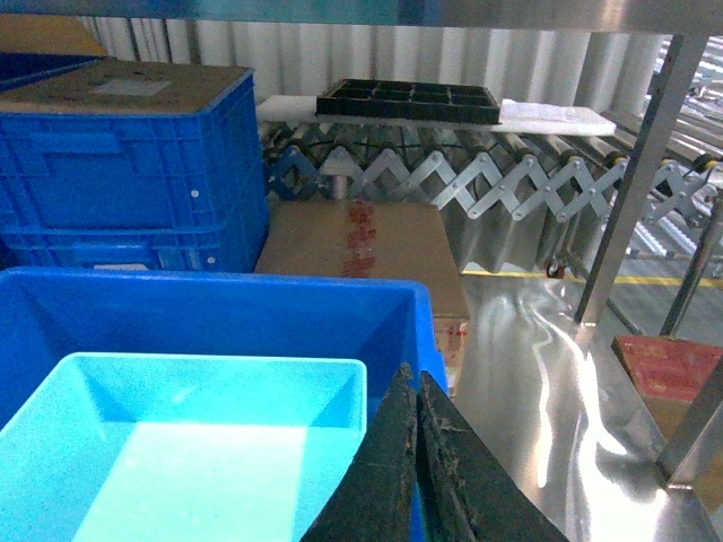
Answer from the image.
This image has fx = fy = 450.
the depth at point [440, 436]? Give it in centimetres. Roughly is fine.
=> 8 cm, roughly.
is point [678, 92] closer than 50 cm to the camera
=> No
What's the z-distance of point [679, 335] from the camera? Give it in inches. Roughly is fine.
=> 51 in, roughly.
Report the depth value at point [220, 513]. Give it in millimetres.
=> 446 mm.
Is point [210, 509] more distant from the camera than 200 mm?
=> Yes
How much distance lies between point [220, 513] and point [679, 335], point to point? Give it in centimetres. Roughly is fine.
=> 134 cm or so.
